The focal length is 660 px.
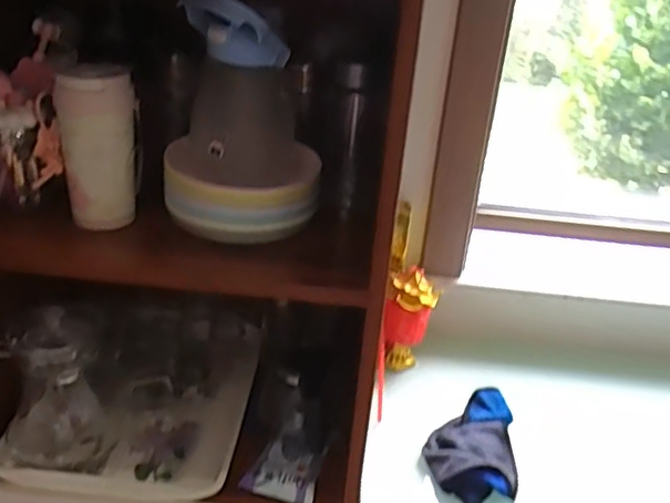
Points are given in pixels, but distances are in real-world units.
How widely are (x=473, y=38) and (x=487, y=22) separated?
30 millimetres

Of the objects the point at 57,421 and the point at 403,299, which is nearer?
the point at 57,421

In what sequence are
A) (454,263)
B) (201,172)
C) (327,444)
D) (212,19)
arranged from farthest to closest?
(454,263) → (327,444) → (201,172) → (212,19)

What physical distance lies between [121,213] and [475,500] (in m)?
0.590

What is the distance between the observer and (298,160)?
770 mm

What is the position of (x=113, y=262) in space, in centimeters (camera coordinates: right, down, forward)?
(-25.6, 1.2, 76.4)

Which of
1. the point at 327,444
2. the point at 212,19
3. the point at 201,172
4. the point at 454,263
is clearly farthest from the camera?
the point at 454,263

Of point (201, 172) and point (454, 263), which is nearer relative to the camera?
point (201, 172)

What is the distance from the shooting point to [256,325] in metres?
1.060

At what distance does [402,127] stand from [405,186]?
43.7 centimetres

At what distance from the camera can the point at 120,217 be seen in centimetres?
76.9

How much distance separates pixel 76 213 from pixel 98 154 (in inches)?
2.92

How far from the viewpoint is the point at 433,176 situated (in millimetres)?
1039

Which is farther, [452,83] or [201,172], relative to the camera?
[452,83]

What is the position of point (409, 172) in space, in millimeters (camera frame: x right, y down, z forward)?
(115, -123, 1026)

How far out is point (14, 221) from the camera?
0.815 meters

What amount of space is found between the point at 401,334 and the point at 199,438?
0.330 metres

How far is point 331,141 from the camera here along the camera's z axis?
2.627 feet

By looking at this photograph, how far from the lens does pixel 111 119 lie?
711 mm

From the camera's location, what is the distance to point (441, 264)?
1.096 meters

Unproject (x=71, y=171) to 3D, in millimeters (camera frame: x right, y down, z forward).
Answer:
(-287, -88, 719)

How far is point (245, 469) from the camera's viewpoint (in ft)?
2.810

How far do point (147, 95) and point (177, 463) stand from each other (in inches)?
19.00
